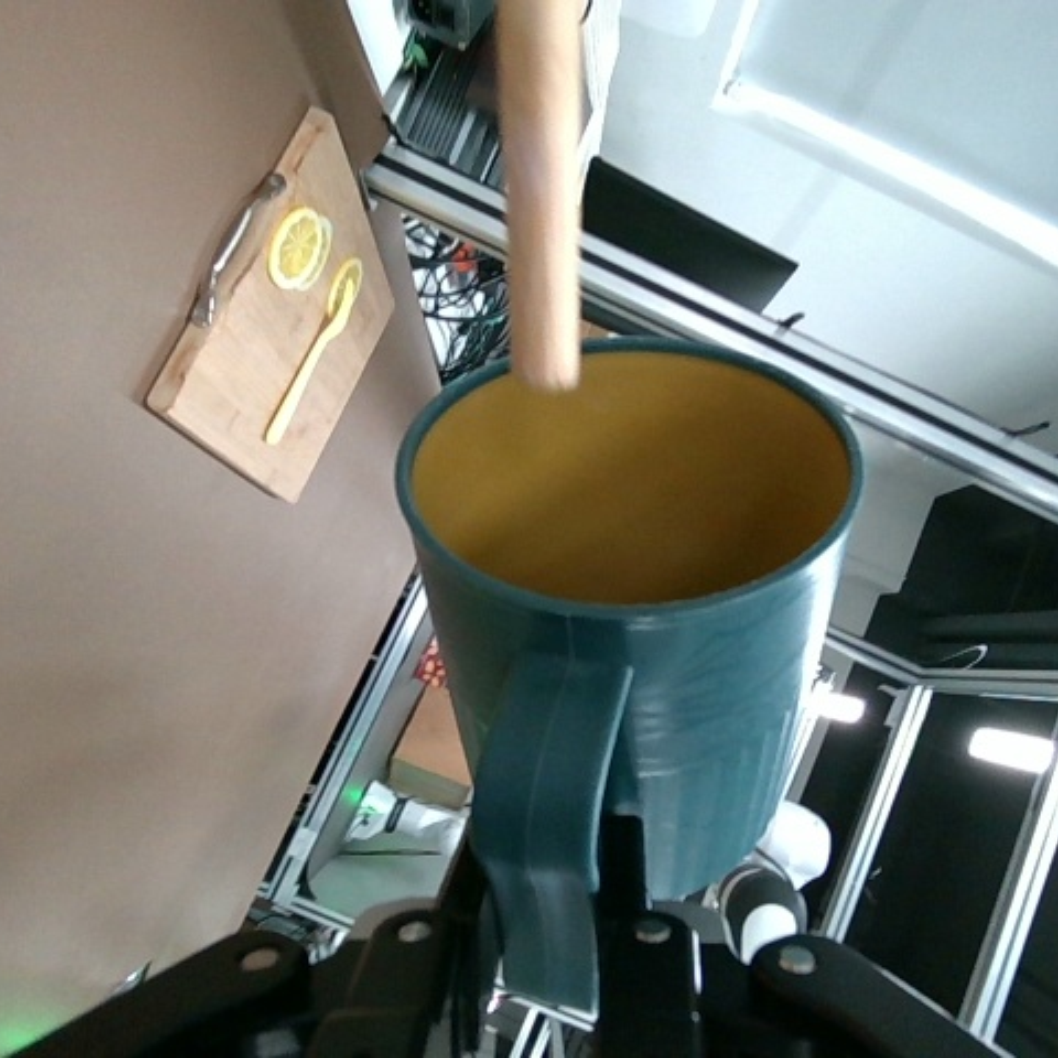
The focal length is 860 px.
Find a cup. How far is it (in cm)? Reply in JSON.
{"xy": [631, 534], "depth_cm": 19.4}
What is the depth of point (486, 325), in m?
1.377
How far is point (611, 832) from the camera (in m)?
0.150
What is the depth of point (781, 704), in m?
0.143
